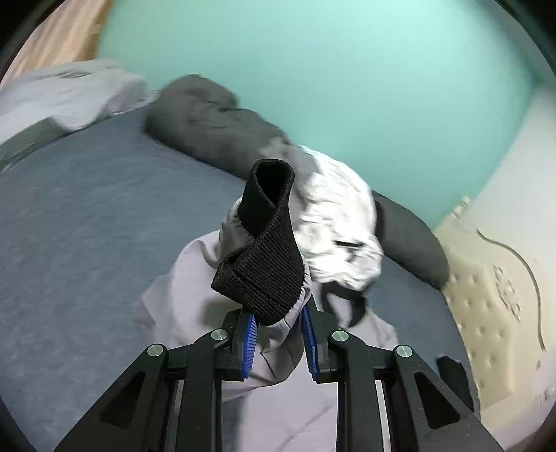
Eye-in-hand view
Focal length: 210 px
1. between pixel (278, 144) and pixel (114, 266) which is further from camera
pixel (278, 144)
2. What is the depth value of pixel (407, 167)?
100.3 cm
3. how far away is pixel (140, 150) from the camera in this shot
55.1 cm
